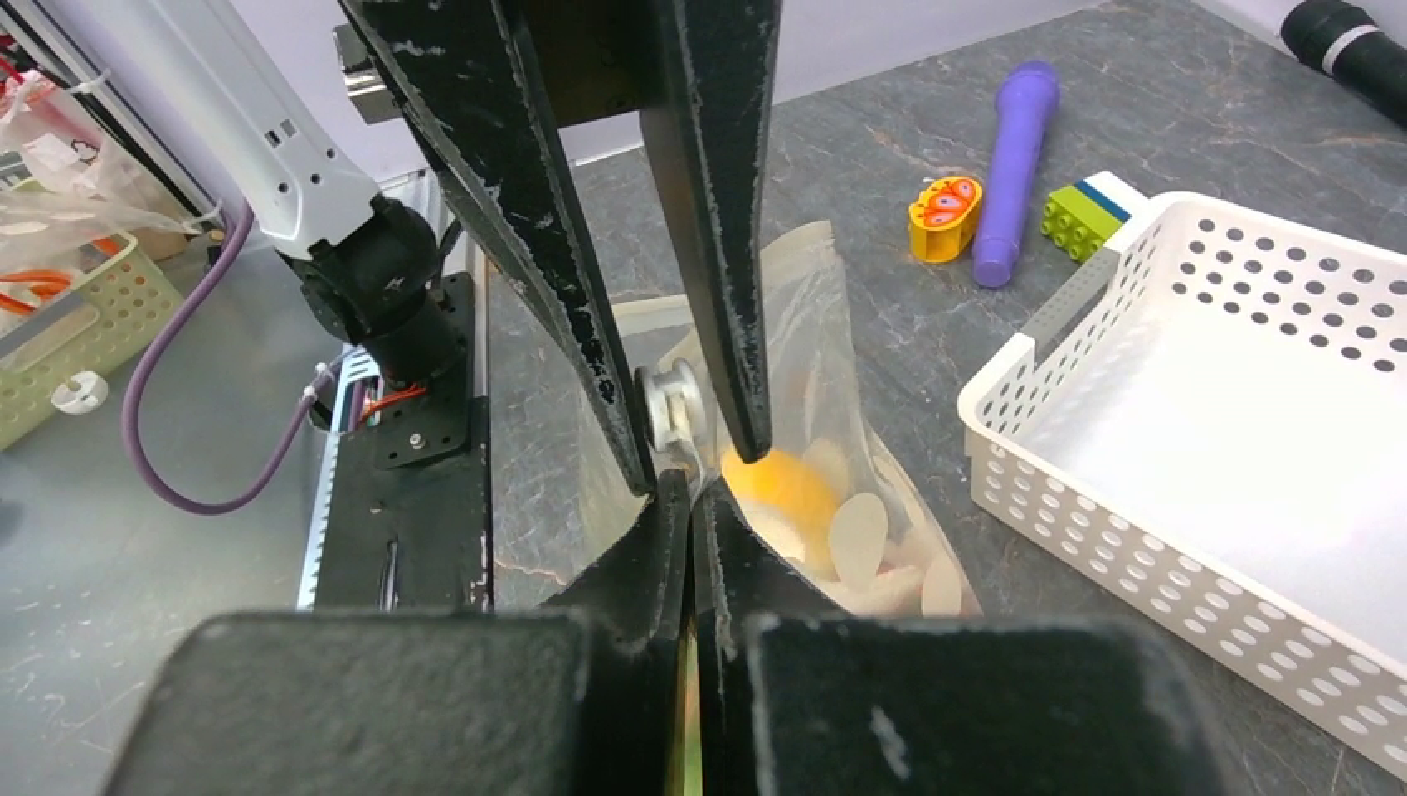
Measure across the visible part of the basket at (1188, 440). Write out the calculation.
Real span ~ 21.5 cm
Opposite edges: (1160, 621), (1397, 253)
Span in pixels = sqrt((1397 - 1160)**2 + (621 - 253)**2) = 438 px
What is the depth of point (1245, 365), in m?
0.416
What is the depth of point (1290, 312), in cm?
39.5
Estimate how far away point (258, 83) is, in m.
0.380
